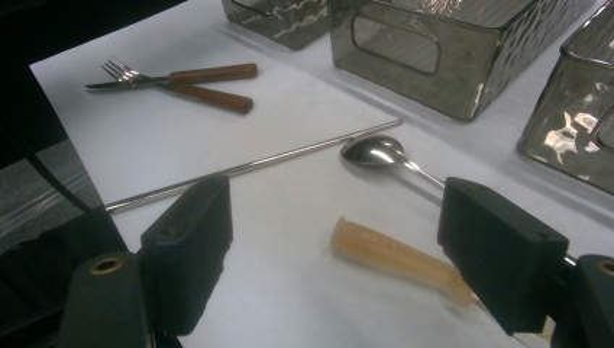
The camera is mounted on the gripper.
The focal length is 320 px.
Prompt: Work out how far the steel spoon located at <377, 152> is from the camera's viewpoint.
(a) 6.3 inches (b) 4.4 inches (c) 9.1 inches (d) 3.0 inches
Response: c

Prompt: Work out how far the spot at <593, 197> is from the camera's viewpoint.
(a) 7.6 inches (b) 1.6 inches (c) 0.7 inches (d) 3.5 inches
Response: a

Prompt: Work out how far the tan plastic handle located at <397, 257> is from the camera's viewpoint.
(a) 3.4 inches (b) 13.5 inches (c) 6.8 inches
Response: c

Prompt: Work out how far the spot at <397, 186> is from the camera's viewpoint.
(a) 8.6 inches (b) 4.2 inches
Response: a

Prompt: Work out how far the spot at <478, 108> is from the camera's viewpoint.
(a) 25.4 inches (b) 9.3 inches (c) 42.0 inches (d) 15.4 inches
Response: b

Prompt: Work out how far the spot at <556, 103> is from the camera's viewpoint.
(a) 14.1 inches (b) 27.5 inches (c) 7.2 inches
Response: c

